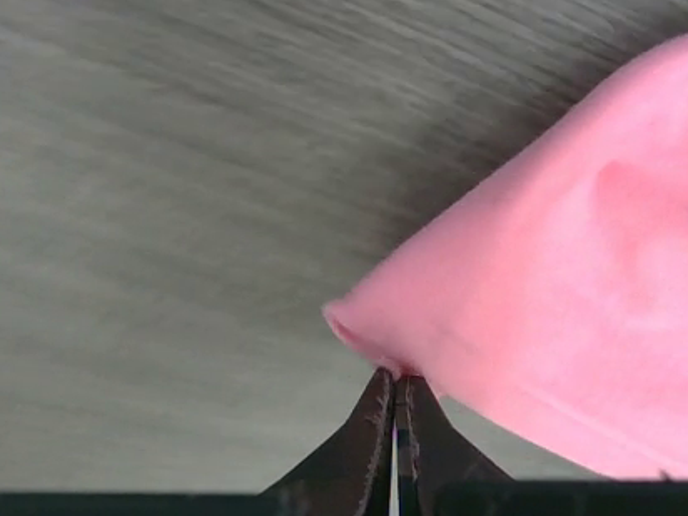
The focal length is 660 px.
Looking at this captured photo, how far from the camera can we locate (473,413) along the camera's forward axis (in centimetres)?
18.2

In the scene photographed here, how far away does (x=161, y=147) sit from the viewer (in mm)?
160

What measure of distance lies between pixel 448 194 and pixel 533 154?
0.02 meters

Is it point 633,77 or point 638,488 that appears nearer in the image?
point 638,488

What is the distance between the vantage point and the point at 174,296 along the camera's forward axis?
16.8cm

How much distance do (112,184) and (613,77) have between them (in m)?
0.12

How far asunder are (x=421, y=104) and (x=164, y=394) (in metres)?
0.10

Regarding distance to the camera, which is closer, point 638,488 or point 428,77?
point 638,488

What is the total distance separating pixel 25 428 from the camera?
175 millimetres

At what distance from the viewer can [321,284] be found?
0.17 m

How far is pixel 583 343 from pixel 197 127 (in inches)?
4.26

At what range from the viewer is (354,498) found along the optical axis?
0.08 metres

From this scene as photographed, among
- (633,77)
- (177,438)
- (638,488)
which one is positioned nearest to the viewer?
(638,488)

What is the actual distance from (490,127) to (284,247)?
0.06 metres

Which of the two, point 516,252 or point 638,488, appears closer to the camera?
point 638,488

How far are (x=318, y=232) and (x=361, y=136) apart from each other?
0.03 metres

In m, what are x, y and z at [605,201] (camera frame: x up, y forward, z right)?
(0.014, 0.153, 0.063)

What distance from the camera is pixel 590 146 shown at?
0.490 feet

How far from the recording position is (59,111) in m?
0.16

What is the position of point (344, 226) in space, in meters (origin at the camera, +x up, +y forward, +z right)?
(0.008, 0.167, 0.001)

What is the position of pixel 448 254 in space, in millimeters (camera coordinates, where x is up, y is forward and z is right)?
(1, 156, 25)

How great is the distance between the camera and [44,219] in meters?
0.16

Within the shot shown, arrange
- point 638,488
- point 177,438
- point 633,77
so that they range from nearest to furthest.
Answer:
1. point 638,488
2. point 633,77
3. point 177,438
